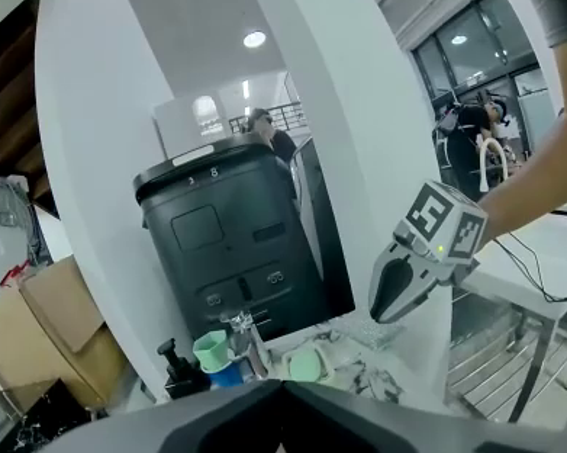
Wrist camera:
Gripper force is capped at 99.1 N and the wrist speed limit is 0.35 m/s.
> Distance of the spot located at (229,250) relative to pixel (411,397) (millimetres)? No need to be exact. Return JSON.
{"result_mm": 643}
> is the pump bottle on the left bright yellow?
No, it's black.
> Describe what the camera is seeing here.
A tilted indoor view shows a big dark container with latches between white pillars, a cluttered surface with cups and a black pump bottle below it, and an arm with a marker-cube gripper at the right.
> How far off is pixel (225,296) from whoever took this picture (millimetres)? No need to be exact. Return JSON.
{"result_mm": 722}
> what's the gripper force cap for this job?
The gripper force is capped at 99.1 N.
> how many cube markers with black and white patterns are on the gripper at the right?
There is one patterned cube on it.
> Along the viewing direction, how far away is the white slanted pillar located at (150,100) (millimetres)? No need to be exact. Return JSON.
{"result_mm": 1723}
